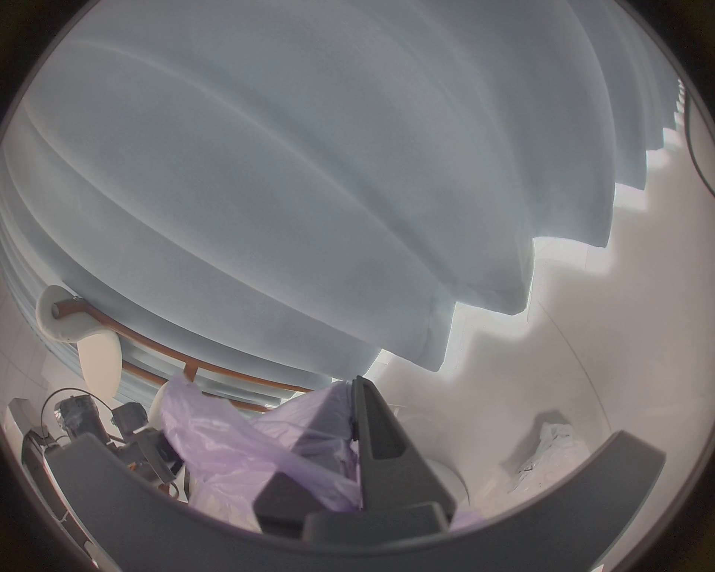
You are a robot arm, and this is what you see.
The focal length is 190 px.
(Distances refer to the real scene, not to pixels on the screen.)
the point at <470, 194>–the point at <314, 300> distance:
6.1 inches
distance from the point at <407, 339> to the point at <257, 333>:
9.4 inches
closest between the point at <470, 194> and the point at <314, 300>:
The point at <470, 194>
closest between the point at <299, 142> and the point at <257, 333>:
The point at <299, 142>
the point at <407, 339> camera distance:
9.8 inches
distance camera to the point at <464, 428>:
10.0 inches
